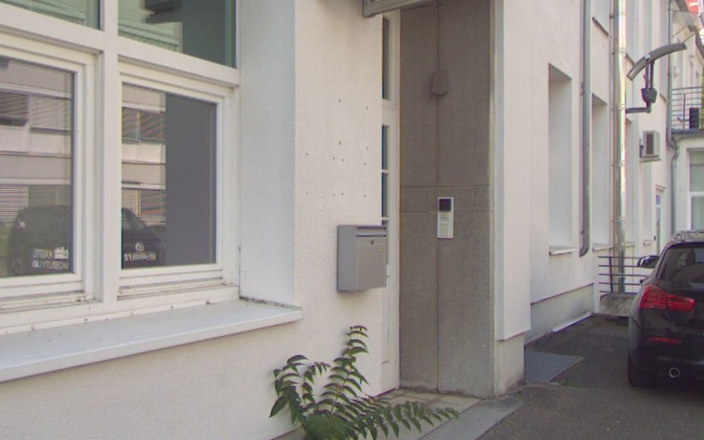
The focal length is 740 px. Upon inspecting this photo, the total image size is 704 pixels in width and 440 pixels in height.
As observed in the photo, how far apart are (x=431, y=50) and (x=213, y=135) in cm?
332

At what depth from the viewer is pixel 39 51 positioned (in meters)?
2.59

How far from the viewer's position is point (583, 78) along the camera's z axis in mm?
12386

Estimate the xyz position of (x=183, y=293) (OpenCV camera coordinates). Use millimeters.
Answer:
(-767, 325, 3291)

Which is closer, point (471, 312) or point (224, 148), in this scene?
point (224, 148)

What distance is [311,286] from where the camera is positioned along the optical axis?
144 inches

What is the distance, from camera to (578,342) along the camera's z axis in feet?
30.8

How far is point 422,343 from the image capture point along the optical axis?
6.49 m

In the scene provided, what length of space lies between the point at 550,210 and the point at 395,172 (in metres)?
5.44

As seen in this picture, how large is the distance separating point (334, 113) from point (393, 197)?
2802 millimetres

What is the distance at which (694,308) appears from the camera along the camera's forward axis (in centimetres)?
650

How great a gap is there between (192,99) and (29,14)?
1.10 m

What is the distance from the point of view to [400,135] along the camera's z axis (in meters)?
6.58

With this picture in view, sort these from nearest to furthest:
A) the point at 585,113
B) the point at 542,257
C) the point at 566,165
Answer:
the point at 542,257 < the point at 566,165 < the point at 585,113

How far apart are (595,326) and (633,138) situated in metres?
7.68

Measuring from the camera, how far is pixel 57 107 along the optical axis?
262cm

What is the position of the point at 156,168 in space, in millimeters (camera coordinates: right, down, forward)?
(-1046, -265, 3858)

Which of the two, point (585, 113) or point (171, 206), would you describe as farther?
point (585, 113)

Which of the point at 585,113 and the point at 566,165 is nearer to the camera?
the point at 566,165

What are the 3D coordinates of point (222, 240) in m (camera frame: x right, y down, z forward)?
(-0.65, 0.10, 3.62)

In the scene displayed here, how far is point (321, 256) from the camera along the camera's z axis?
3793 millimetres

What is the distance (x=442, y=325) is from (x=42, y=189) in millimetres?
4285

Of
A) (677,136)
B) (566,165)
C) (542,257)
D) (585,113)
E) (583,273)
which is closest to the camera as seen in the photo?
(542,257)
